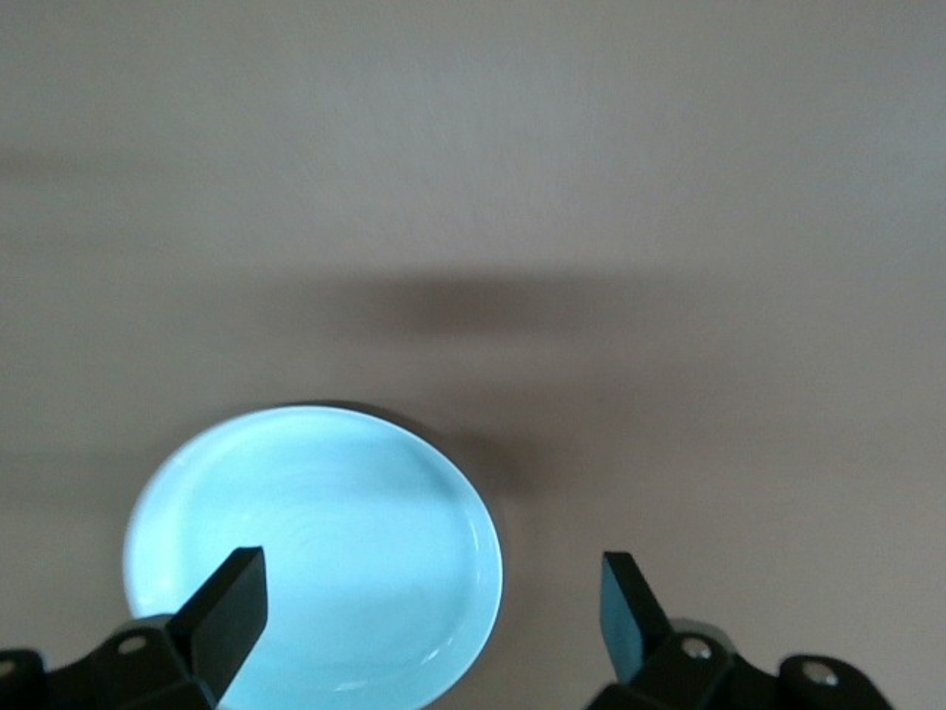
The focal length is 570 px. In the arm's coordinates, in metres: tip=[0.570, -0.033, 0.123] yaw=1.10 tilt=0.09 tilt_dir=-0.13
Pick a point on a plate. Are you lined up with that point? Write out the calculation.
Plate: pixel (320, 555)
Going straight down, the gripper lands at: (444, 424)
Offset right in the picture ≈ -0.067 m
Offset up in the picture ≈ -0.070 m
Picture right, in the arm's axes = (cos(yaw), sin(yaw)) = (cos(1.10), sin(1.10)) = (0.454, 0.891)
Picture up, in the arm's axes = (-sin(yaw), cos(yaw)) = (-0.891, 0.454)
Move = offset right × picture right + offset up × picture up = -0.067 × (0.454, 0.891) + (-0.070) × (-0.891, 0.454) = (0.032, -0.091) m
New position = tip + move = (0.570, -0.033) + (0.032, -0.091) = (0.602, -0.124) m
Distance to move = √(0.032² + (-0.091)²) = 0.096 m
Lined up (within 0.02 m)? 0.096 ≥ 0.02, so no
